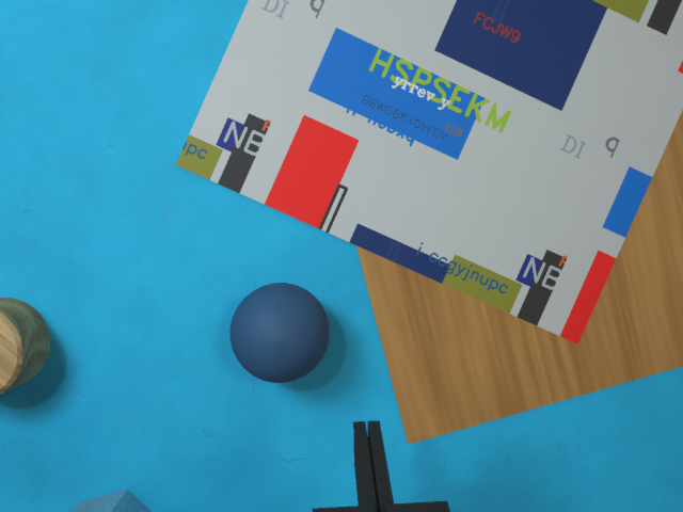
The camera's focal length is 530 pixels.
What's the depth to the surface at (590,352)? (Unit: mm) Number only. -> 259
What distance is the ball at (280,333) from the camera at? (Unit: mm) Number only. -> 208
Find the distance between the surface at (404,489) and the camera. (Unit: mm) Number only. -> 256
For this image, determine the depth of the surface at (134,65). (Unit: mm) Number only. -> 243
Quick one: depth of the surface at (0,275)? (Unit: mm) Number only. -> 242
